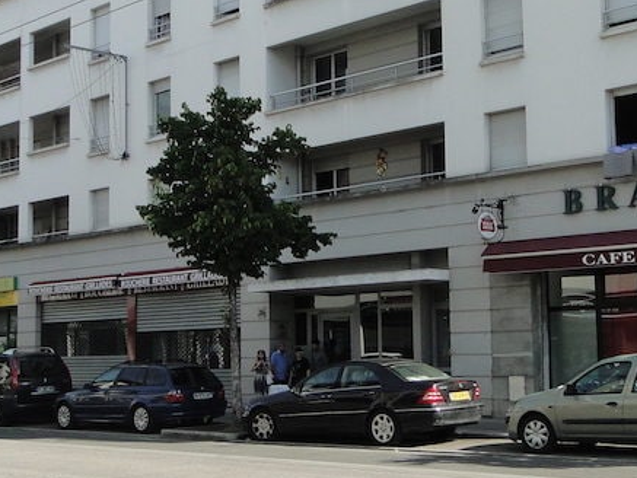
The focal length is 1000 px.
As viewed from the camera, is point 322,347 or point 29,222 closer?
point 322,347

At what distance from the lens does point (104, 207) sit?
30071 millimetres

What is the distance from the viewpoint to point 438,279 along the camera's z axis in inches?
829

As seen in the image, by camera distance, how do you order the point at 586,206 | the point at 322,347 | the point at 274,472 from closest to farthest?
the point at 274,472 → the point at 586,206 → the point at 322,347

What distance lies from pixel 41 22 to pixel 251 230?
1665 cm

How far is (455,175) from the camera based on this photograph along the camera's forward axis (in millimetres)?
21600

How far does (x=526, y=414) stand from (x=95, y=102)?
1945 centimetres

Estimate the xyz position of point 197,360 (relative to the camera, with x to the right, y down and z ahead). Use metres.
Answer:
(-3.30, 3.32, 27.23)

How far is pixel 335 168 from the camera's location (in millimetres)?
25313

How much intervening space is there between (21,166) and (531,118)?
18825mm

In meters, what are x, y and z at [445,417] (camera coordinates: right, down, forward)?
(2.06, 2.91, 16.22)

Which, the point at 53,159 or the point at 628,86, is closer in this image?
the point at 628,86

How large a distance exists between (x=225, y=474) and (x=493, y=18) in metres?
12.8

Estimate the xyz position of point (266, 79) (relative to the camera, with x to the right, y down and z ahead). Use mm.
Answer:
(-1345, -4092, 25665)

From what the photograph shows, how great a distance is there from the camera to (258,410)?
60.3 ft

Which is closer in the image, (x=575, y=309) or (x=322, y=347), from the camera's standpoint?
(x=575, y=309)

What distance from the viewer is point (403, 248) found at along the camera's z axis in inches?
881

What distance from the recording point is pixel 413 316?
22902 mm

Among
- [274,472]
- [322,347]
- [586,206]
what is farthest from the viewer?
[322,347]

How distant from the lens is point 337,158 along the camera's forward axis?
2525 centimetres

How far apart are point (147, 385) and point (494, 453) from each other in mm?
8513

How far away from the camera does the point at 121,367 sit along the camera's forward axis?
21.7m

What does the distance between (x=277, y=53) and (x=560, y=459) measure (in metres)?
14.8
